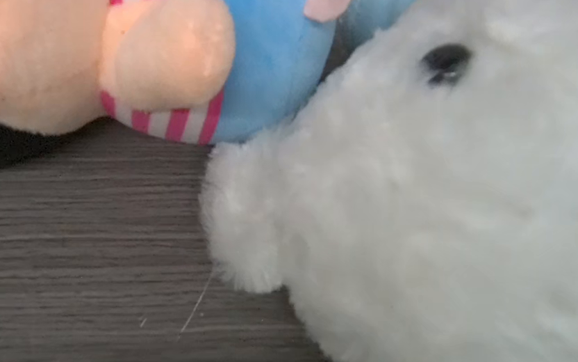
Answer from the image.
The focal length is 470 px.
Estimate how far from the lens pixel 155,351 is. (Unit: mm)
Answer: about 138 mm
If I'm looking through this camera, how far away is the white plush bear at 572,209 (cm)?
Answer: about 9.9 cm
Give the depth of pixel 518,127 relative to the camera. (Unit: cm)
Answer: about 10.3 cm
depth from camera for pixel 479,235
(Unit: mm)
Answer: about 102 mm
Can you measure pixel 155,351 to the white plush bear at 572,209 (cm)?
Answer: about 11.0 cm
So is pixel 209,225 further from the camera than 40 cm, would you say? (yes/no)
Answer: no
